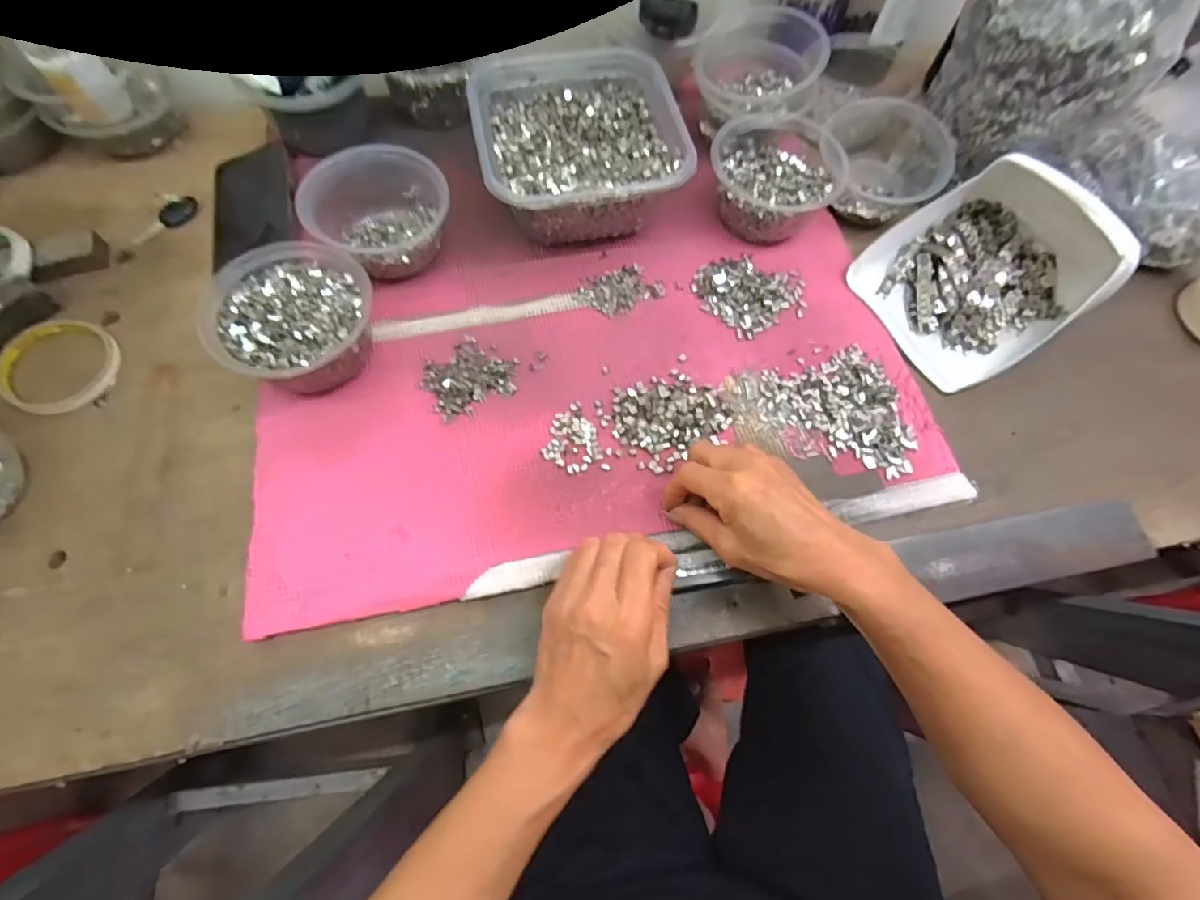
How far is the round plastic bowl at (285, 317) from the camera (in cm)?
41.9
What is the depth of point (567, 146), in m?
0.453
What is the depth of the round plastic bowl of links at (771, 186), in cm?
49.6
